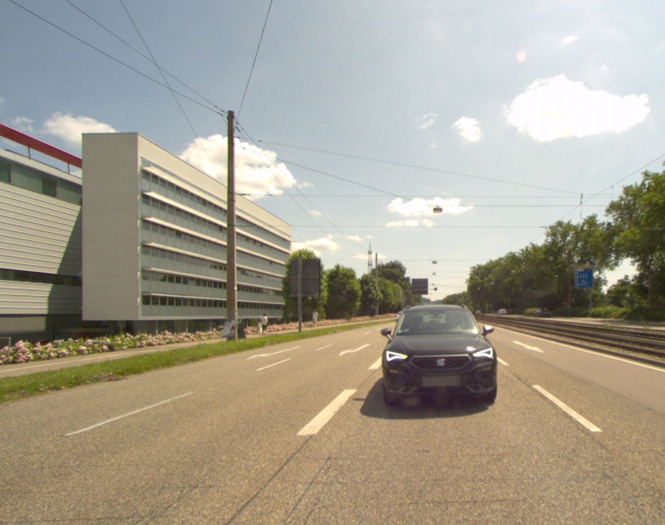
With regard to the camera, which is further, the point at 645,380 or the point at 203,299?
the point at 203,299

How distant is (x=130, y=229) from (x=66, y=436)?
202 ft

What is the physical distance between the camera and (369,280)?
68844 mm

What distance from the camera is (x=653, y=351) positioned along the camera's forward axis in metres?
13.2

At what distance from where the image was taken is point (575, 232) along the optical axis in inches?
2638

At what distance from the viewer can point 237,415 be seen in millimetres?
7383

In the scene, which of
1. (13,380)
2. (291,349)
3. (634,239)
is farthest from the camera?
(634,239)

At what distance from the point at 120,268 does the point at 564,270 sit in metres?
67.0

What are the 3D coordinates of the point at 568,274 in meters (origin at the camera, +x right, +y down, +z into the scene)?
(40.83, 1.78, 66.91)

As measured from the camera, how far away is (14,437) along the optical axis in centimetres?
711

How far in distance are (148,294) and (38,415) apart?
59.0 m

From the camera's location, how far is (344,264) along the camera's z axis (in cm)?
5959

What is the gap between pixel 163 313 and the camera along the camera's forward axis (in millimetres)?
67545

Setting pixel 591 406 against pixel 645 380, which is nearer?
pixel 591 406

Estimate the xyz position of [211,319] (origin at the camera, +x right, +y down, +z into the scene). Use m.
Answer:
(-19.72, 10.46, 80.56)

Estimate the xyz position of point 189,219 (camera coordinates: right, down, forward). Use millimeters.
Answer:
(-20974, -6183, 75458)

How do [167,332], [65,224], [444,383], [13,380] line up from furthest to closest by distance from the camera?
[65,224]
[167,332]
[13,380]
[444,383]

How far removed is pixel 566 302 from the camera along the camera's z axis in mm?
68341

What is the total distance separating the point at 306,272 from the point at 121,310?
3997 cm

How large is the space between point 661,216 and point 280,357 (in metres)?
37.0

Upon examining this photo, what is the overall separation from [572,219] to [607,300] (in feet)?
53.5

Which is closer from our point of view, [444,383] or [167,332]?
[444,383]

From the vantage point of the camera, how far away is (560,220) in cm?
6944
